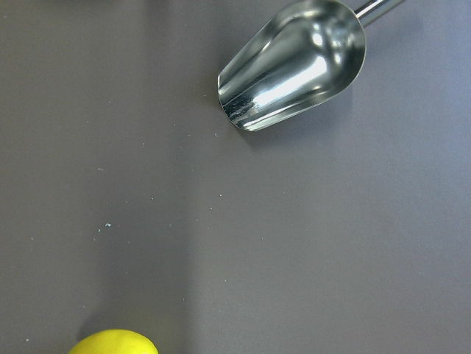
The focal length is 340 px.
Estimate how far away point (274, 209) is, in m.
0.351
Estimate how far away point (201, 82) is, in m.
0.357
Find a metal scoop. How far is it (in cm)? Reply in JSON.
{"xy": [294, 66], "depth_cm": 33.0}
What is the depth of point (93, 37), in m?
0.359
